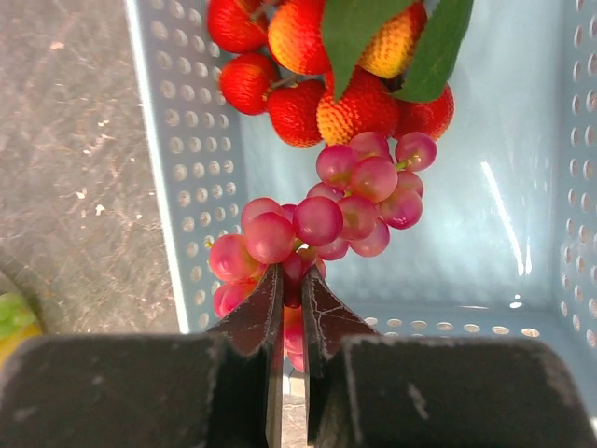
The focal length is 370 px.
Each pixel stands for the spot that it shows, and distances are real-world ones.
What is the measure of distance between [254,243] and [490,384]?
0.314 feet

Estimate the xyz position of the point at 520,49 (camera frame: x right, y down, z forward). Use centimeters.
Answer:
(11.6, -9.1, 18.8)

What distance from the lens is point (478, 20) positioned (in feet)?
0.63

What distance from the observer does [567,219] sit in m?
0.18

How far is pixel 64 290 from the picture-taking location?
37.2 centimetres

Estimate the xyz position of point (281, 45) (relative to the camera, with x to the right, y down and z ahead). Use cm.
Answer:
(-0.8, -8.5, 17.1)

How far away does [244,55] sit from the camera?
21.6 centimetres

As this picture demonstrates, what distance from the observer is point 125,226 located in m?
0.32

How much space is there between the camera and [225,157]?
9.39 inches

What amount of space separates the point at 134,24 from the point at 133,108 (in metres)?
0.13

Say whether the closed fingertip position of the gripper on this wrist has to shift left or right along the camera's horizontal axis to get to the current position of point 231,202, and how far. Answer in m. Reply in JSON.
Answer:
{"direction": "left", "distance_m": 0.043}

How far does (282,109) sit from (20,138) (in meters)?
0.30

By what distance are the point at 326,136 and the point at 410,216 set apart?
0.06 meters

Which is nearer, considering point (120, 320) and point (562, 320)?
point (562, 320)

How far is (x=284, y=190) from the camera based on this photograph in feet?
0.84

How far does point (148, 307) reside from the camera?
0.33m

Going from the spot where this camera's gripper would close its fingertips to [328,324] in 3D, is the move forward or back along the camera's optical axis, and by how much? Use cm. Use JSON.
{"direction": "back", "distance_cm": 6.6}

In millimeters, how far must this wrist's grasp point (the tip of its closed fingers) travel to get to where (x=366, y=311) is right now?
114

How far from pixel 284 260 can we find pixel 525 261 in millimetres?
160

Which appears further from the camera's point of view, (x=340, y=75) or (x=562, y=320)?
(x=562, y=320)

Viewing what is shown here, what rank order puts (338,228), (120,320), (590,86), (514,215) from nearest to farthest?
1. (338,228)
2. (590,86)
3. (514,215)
4. (120,320)

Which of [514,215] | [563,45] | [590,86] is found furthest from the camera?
[514,215]

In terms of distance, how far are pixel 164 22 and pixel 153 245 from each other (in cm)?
18.4

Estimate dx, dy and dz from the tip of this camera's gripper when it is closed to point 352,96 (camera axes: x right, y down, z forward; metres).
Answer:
(0.026, -0.075, 0.014)

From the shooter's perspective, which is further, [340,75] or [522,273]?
[522,273]

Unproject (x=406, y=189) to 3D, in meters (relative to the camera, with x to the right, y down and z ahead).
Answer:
(0.045, -0.015, 0.150)

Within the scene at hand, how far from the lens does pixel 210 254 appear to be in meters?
0.14
